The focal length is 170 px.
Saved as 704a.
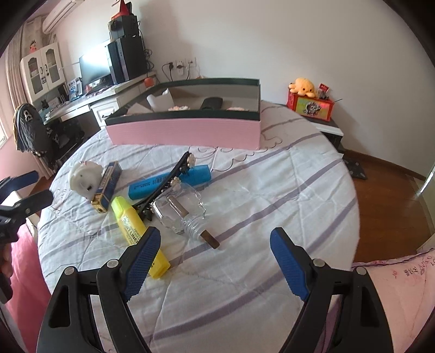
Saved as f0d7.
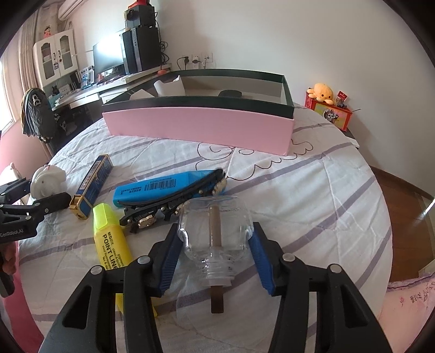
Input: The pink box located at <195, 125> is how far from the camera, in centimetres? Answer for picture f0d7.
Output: About 18.8 cm.
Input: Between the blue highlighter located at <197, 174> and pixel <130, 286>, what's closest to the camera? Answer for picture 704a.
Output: Pixel <130, 286>.
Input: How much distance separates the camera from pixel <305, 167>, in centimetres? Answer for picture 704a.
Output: About 20.0 cm.
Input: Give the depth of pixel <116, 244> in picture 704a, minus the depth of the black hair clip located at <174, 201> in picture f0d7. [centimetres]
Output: 2.4 cm.
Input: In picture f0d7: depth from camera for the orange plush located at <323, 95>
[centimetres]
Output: About 79.0 cm.
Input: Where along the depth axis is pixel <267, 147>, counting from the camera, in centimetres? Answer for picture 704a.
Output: About 23.6 cm.
